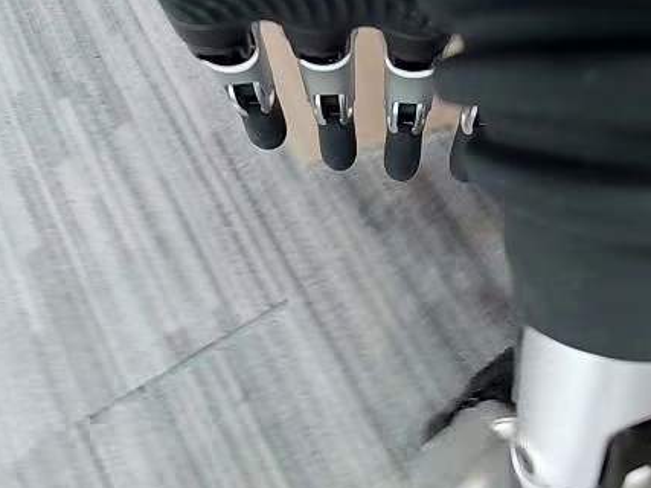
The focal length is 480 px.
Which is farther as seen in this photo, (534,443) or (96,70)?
(96,70)

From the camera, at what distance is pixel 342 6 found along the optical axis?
84mm

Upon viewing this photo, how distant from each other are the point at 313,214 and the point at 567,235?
0.573 m

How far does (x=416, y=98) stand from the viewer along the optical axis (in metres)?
0.143

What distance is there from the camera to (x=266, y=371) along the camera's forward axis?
0.600m

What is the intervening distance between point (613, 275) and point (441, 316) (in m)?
0.517

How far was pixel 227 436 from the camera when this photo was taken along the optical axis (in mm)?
593

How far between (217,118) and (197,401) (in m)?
0.387

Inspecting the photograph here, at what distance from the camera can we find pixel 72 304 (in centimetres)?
68.7

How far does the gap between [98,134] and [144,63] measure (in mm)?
124

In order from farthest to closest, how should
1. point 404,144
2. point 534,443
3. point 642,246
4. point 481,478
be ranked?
point 481,478
point 404,144
point 534,443
point 642,246

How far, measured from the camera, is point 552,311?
74 millimetres

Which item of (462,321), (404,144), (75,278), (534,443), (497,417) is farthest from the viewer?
(75,278)

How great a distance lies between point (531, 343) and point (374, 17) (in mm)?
65

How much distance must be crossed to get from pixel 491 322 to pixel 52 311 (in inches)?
23.18

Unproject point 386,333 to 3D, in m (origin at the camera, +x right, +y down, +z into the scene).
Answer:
(0.075, 0.110, 0.575)

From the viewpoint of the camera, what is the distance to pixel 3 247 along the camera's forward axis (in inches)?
28.96

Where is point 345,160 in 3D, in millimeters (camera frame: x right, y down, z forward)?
(8, -32, 186)

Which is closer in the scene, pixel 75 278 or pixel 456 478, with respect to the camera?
pixel 456 478

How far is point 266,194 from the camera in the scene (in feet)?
2.153

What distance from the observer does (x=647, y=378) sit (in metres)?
0.071

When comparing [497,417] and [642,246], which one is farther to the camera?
[497,417]

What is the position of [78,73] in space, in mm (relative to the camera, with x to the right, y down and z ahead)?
(-365, -251, 775)
